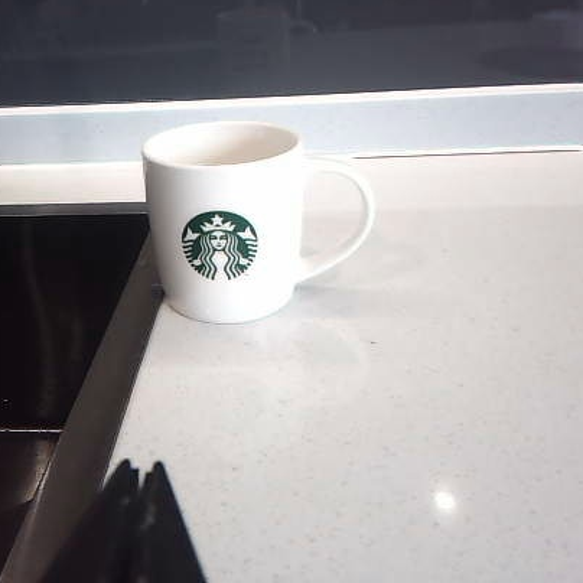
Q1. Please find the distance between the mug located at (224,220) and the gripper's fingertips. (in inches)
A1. approx. 8.9 inches

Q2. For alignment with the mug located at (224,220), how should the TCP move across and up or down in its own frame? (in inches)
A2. 0.5 inches to the right and 3.1 inches down

